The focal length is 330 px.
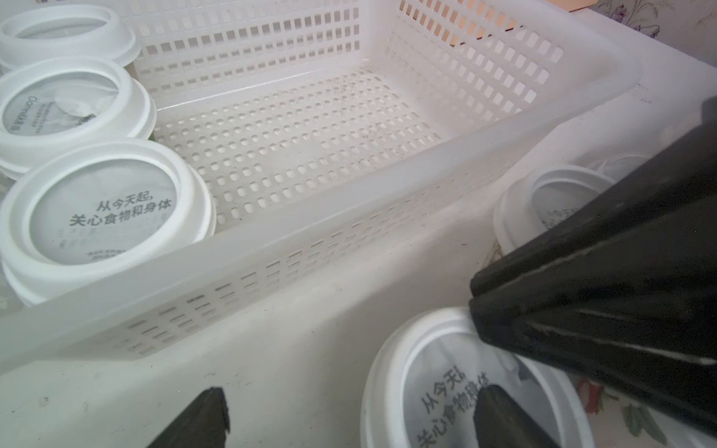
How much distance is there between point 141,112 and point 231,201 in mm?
79

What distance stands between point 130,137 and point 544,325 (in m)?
0.189

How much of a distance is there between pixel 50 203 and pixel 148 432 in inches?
4.07

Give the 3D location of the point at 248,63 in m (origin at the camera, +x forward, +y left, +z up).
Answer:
(0.282, 0.095, 0.130)

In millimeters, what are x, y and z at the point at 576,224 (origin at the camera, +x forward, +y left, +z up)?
(103, -67, 0)

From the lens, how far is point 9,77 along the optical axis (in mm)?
156

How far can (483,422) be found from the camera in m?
0.093

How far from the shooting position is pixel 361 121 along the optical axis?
0.298 m

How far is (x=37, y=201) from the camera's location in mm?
122

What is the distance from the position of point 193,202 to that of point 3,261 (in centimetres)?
6.1

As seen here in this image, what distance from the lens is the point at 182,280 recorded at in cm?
8.8

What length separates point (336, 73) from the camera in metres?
0.331

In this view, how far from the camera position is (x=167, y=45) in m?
0.250

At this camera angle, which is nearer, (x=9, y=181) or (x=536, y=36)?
(x=9, y=181)

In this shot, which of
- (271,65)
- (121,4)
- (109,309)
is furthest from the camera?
(271,65)

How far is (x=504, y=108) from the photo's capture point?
0.847ft

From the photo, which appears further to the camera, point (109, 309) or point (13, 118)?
point (13, 118)

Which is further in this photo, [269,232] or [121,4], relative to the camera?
[121,4]

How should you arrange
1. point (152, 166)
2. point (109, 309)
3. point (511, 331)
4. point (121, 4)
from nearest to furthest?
1. point (109, 309)
2. point (511, 331)
3. point (152, 166)
4. point (121, 4)

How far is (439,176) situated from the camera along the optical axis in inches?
4.81

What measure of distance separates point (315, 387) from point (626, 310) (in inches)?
5.36

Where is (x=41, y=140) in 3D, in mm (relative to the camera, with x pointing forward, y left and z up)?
(137, 135, 34)

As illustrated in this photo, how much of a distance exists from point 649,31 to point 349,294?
2.279 ft
